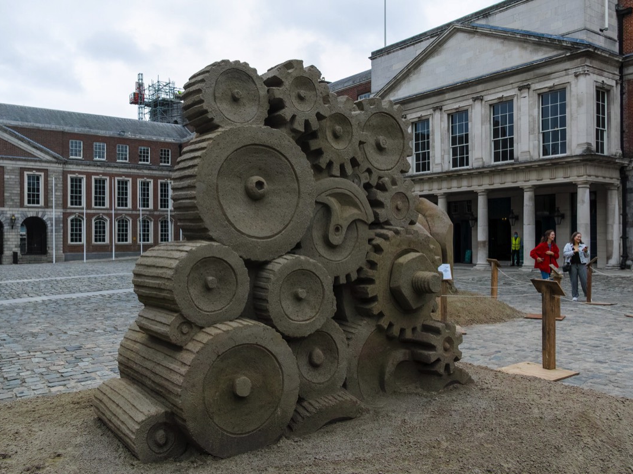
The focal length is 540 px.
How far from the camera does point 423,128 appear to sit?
28664 mm

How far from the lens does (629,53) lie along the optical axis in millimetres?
23626

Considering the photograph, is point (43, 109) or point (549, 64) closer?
point (549, 64)

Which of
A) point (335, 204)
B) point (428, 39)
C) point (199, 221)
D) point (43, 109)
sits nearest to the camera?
point (199, 221)

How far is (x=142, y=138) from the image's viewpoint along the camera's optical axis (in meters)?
46.6

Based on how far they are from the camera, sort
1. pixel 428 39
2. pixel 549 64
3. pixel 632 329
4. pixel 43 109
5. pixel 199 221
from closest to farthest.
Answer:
pixel 199 221 < pixel 632 329 < pixel 549 64 < pixel 428 39 < pixel 43 109

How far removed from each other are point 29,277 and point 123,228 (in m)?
23.7

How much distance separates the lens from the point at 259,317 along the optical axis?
391 cm

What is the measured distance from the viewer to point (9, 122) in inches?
1620

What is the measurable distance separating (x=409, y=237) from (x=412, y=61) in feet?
83.8

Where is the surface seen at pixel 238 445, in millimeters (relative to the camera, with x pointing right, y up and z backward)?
(-516, -1372, -3536)

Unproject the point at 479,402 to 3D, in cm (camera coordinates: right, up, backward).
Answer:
(139, -141, -463)

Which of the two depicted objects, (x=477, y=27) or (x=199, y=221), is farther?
(x=477, y=27)

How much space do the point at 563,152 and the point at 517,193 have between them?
4.89 meters

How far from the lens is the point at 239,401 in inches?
140

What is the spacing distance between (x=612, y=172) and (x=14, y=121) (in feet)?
136

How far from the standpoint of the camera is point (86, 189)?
4338 centimetres

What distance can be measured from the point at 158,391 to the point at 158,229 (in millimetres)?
45196

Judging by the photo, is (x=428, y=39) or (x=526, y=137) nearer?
(x=526, y=137)

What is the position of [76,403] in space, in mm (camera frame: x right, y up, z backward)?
(-2127, -1481, -4729)

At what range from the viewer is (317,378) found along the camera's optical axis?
4.19 m

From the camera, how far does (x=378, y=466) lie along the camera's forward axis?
11.0ft

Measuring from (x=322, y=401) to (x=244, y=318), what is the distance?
93 cm
